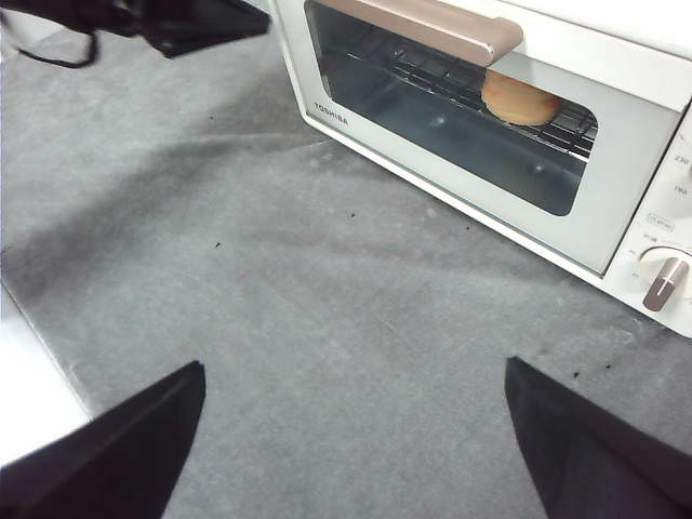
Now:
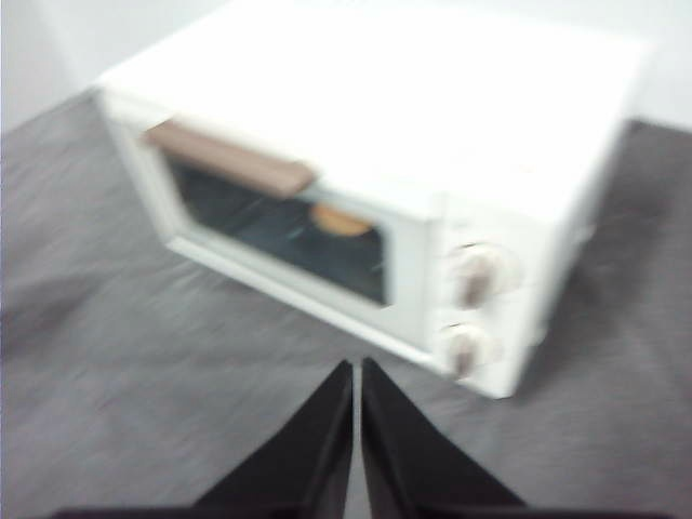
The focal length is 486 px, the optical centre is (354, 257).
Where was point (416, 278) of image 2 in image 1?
[630, 183]
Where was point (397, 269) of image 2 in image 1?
[603, 170]
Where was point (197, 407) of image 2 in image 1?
[330, 294]
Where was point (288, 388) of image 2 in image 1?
[426, 289]
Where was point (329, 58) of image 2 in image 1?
out of view
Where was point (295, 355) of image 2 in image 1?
[435, 255]
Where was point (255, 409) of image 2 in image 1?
[391, 305]
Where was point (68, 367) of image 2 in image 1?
[204, 236]
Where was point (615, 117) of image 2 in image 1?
out of view
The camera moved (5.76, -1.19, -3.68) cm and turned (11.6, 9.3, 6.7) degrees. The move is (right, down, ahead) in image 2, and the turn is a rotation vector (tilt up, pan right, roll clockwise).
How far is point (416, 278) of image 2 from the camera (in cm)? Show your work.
In image 1: (630, 183)
Lens distortion: small
Without the rotation = (630, 183) rotated by (-11.6, -9.3, -6.7) degrees = (527, 259)
Disparity in x = 527 - 416 = 111 px
Pixels from centre = 527 - 354 = 173 px
Depth = (focal length * move right - pixels from centre * move ahead) / disparity = (486 * 5.76 - 173 * (-3.68)) / 111 = (2799.36 - (-636.64)) / 111 = 3436 / 111 = 31.0 cm
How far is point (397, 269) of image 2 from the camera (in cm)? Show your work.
In image 1: (603, 170)
Lens distortion: small
Without the rotation = (603, 170) rotated by (-11.6, -9.3, -6.7) degrees = (501, 250)
Disparity in x = 501 - 397 = 104 px
Pixels from centre = 501 - 354 = 147 px
Depth = (focal length * move right - pixels from centre * move ahead) / disparity = (486 * 5.76 - 147 * (-3.68)) / 104 = (2799.36 - (-540.96)) / 104 = 3340.32 / 104 = 32.1 cm
